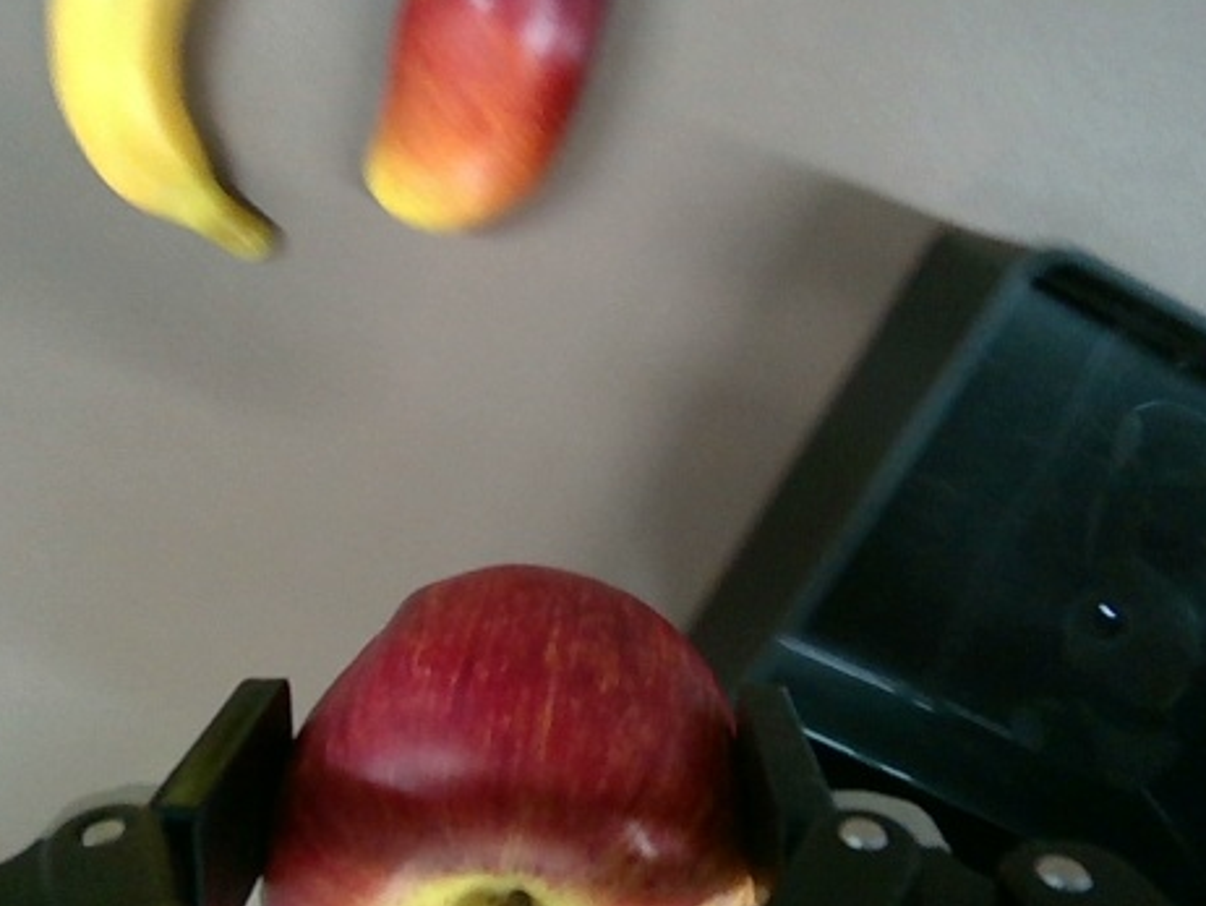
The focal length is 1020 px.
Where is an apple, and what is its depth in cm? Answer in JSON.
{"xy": [510, 818], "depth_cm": 12.5}
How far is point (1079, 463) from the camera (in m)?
0.40
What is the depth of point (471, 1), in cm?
30.8
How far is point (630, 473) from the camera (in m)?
0.42
